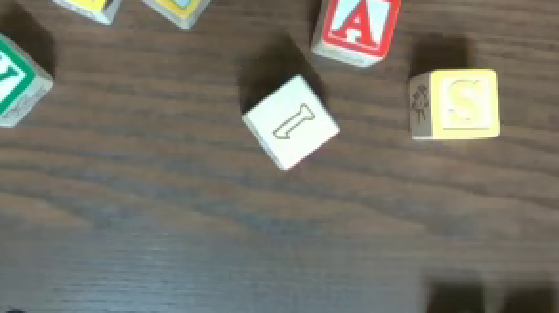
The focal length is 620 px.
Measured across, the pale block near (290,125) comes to 0.03 meters.
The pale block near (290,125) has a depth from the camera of 0.27 meters.
